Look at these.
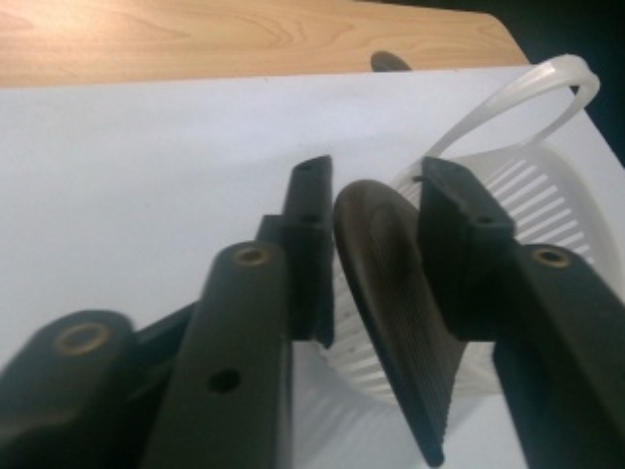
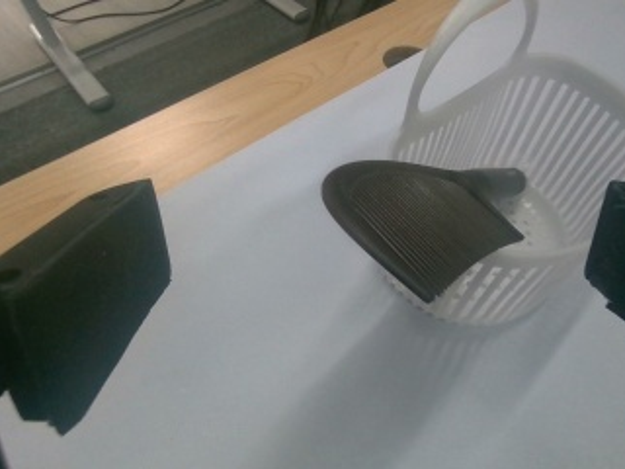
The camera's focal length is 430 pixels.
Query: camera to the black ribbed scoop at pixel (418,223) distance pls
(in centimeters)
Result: Measured from the camera, the black ribbed scoop at pixel (418,223) is 12.6 centimeters away.
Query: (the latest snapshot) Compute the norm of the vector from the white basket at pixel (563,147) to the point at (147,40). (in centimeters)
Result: The distance from the white basket at pixel (563,147) to the point at (147,40) is 155.6 centimeters.
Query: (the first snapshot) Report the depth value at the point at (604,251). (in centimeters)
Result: The z-distance from the camera to the point at (604,251) is 19.3 centimeters.
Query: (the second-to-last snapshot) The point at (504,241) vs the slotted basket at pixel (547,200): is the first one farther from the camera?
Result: no
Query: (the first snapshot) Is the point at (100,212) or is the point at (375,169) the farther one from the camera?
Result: For the point at (100,212) versus the point at (375,169), the deeper object is the point at (375,169).
